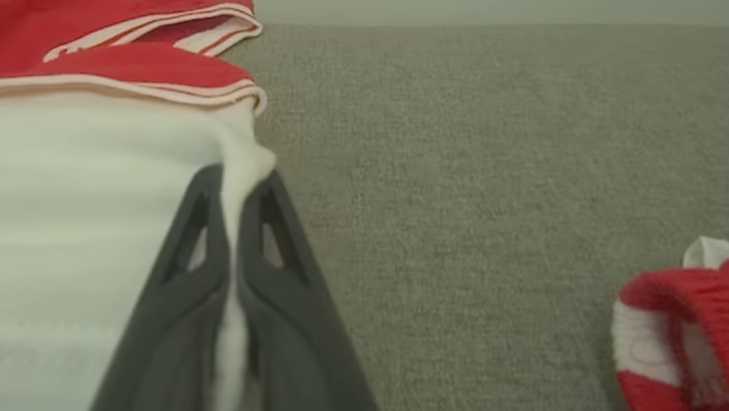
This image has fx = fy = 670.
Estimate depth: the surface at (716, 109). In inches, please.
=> 10.8 inches
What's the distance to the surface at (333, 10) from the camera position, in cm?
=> 45.5 centimeters
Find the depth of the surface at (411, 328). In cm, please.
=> 17.0 centimeters
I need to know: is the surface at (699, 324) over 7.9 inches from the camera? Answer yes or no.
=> No
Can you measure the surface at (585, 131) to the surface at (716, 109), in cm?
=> 6.1 centimeters
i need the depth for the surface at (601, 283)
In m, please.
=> 0.190 meters
